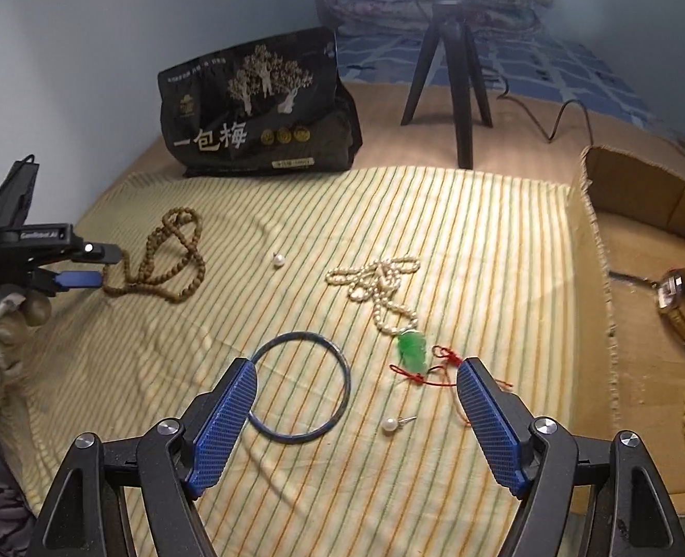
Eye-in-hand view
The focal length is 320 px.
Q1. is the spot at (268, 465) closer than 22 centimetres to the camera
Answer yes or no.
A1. Yes

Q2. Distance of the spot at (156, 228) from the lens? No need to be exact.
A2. Approx. 30 centimetres

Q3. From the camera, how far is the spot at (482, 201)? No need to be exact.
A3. Approx. 25 centimetres

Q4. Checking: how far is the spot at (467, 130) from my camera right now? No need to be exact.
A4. Approx. 28 centimetres

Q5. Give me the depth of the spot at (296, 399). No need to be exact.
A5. Approx. 18 centimetres

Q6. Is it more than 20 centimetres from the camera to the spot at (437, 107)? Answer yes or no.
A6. Yes

